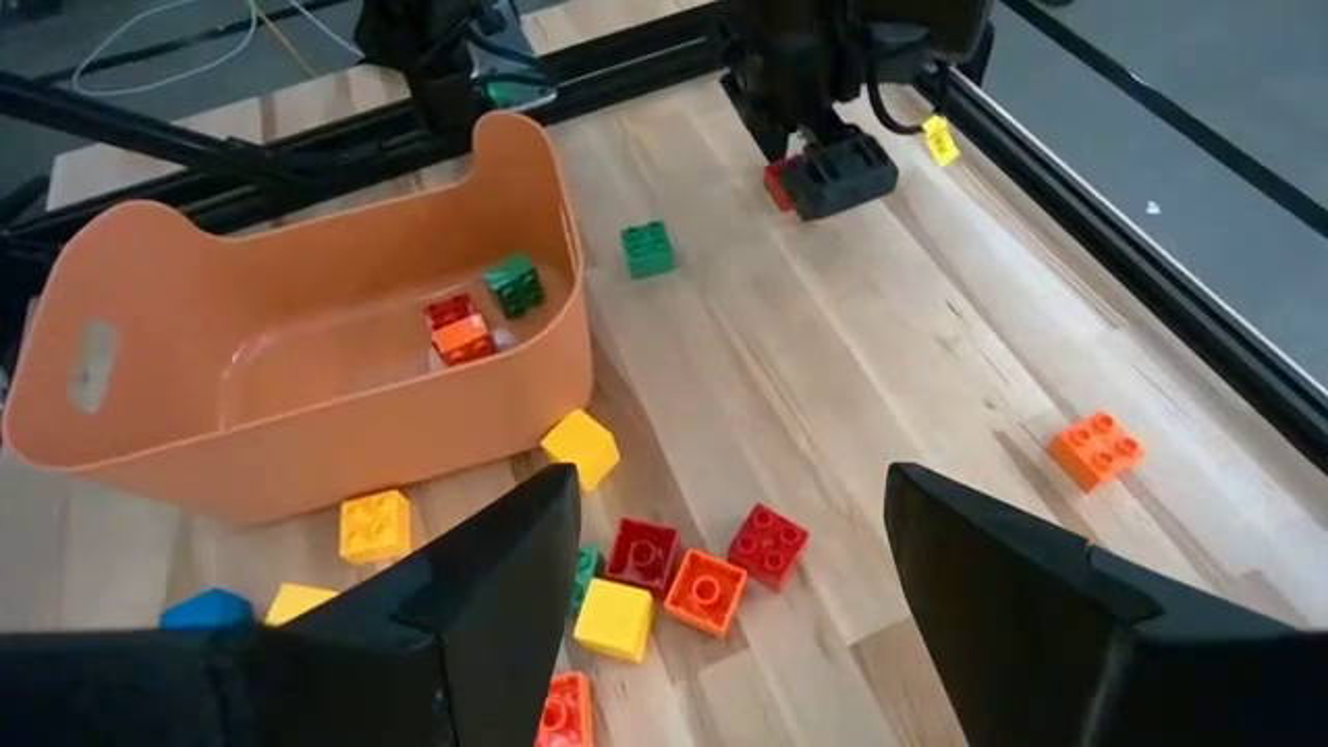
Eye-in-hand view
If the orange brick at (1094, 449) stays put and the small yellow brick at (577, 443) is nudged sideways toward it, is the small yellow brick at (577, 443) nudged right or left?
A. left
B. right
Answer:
B.
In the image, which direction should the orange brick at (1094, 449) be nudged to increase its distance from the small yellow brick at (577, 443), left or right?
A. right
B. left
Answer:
A.
